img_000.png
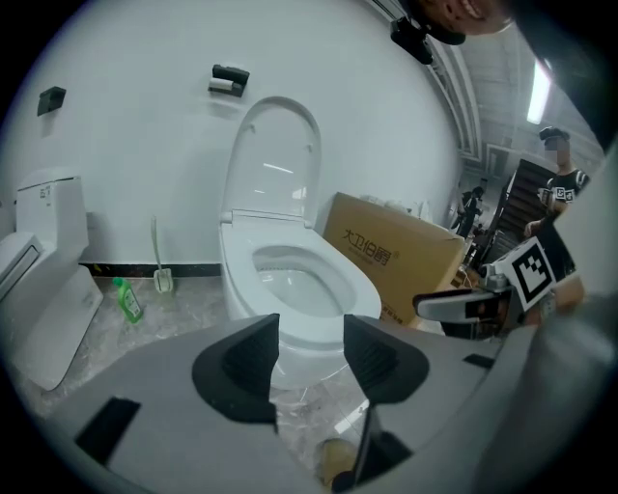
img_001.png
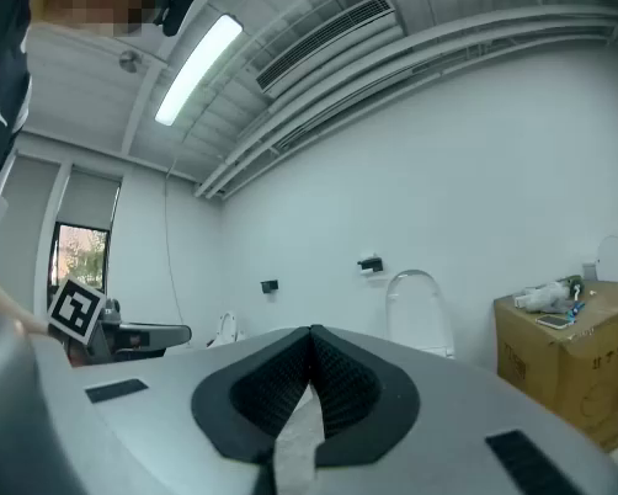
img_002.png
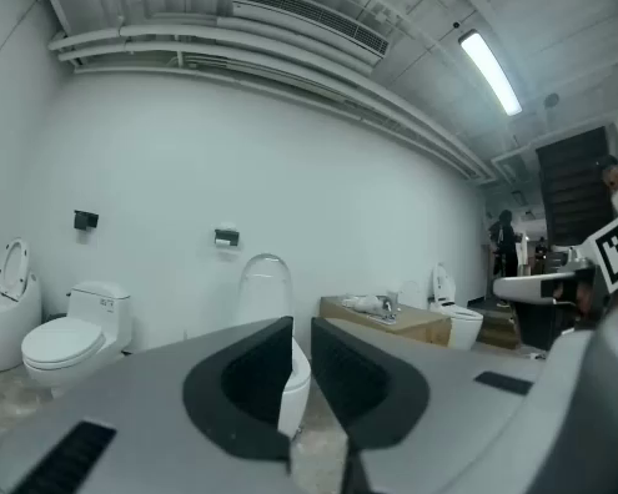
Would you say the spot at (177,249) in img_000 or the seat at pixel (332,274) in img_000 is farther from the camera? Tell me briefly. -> My answer is the spot at (177,249) in img_000.
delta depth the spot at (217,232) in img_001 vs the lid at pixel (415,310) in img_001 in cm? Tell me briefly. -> by 169.0 cm
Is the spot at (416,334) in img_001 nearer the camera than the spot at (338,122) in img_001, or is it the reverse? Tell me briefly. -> Closer: the spot at (416,334) in img_001
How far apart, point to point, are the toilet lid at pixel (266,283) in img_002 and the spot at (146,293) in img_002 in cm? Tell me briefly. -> Around 87.6 cm, point to point.
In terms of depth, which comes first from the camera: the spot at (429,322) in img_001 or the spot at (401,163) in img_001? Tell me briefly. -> The spot at (429,322) in img_001 is the nearer one.
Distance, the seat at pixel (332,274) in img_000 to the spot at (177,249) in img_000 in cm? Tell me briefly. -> 82.7 cm or so.
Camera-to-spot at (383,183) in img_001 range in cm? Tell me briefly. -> Somewhere near 140.8 cm.
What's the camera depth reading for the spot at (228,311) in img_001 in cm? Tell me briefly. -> It's 193.9 cm away.
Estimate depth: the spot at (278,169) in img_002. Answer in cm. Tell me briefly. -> I'd say 146.5 cm.
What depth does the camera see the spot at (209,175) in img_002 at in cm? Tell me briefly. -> 124.6 cm.
